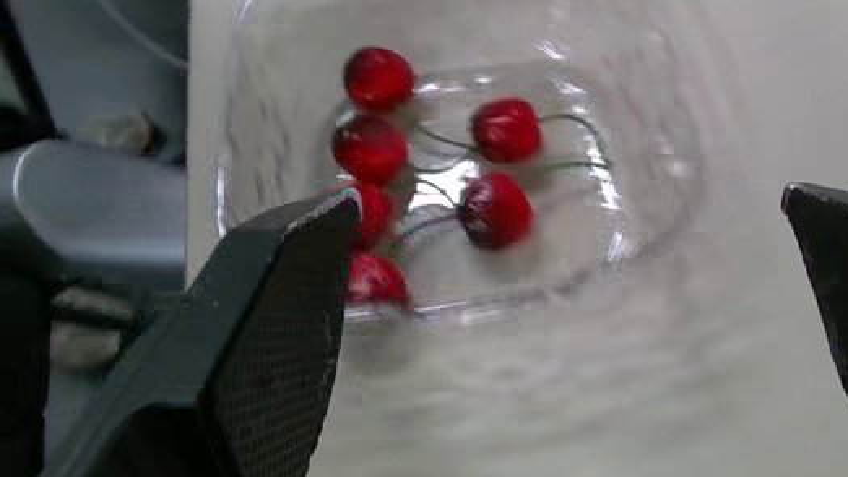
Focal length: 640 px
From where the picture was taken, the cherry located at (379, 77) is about 29 centimeters away.
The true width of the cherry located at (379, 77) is 3 centimeters.
